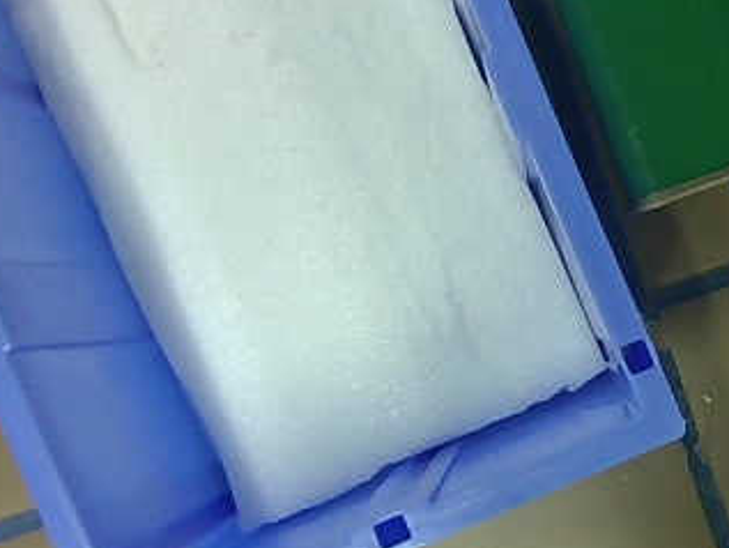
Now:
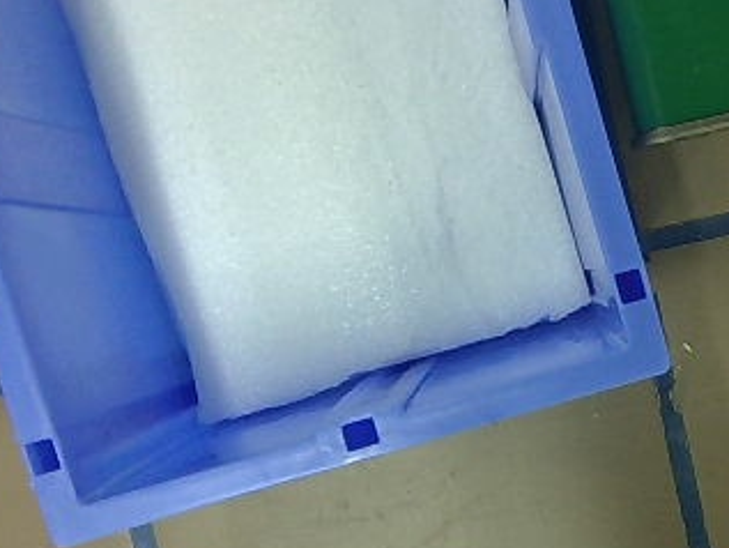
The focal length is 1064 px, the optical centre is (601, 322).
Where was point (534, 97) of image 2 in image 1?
[527, 178]
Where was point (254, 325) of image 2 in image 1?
[282, 430]
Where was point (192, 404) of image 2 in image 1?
[231, 513]
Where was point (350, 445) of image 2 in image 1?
[384, 544]
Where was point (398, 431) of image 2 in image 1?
[429, 525]
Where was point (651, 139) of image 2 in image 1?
[644, 206]
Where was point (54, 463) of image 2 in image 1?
out of view
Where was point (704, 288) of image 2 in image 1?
[717, 340]
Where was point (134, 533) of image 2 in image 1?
out of view
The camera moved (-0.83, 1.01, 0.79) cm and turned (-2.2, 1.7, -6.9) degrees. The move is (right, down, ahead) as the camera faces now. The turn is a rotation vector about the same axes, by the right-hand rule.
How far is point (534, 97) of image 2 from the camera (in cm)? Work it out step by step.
Same point in image 1: (527, 178)
Lens distortion: small
Corrected for the turn = (527, 178) rotated by (2.2, -1.7, 6.9) degrees = (515, 126)
Parallax in y = 126 − 97 = 29 px
Pixels from centre = 126 − 322 = -196 px
Depth = (focal length × move down − pixels from centre × move ahead) / parallax = (1064 × 1.01 − (-196) × 0.79) / 29 = (1074.64 − (-154.84)) / 29 = 1229.48 / 29 = 42.4 cm
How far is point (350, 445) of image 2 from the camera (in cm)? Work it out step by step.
Same point in image 1: (384, 544)
Lens distortion: small
Corrected for the turn = (384, 544) rotated by (2.2, -1.7, 6.9) degrees = (330, 474)
Parallax in y = 474 − 445 = 29 px
Pixels from centre = 474 − 322 = 152 px
Depth = (focal length × move down − pixels from centre × move ahead) / parallax = (1064 × 1.01 − 152 × 0.79) / 29 = (1074.64 − 120.08) / 29 = 954.56 / 29 = 32.9 cm
